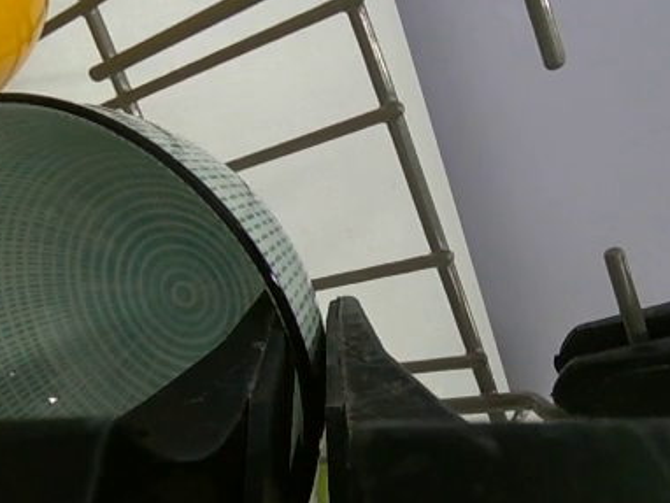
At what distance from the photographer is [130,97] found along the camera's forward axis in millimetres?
201

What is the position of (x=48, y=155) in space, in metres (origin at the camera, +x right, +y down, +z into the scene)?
(-0.063, -0.021, 0.151)

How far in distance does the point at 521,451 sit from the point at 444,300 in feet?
1.766

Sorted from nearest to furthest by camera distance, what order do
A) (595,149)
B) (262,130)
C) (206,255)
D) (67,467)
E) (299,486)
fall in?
(67,467)
(299,486)
(206,255)
(262,130)
(595,149)

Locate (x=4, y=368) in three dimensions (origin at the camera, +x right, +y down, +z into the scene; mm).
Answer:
(-84, 30, 176)

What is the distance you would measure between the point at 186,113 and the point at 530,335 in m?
0.465

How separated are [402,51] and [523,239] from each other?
0.216 metres

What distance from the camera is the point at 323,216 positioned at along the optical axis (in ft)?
1.416

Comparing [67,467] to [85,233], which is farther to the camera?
[85,233]

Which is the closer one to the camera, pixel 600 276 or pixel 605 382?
pixel 605 382

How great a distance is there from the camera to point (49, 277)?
0.175m

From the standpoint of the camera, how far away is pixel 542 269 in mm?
663

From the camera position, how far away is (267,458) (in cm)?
9.2

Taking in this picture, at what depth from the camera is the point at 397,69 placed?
0.575m

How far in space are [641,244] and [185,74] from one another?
0.535 metres

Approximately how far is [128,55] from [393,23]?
1.415 ft

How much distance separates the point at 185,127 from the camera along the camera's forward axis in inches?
13.29

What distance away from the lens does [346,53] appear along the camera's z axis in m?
0.498

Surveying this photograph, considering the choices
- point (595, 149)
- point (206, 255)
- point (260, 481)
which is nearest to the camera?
point (260, 481)

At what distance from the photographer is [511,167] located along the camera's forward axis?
64.8 centimetres

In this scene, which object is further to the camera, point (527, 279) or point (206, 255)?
point (527, 279)

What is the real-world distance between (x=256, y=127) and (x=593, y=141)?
0.355 m

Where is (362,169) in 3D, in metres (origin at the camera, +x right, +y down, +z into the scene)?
(0.019, -0.059, 0.487)
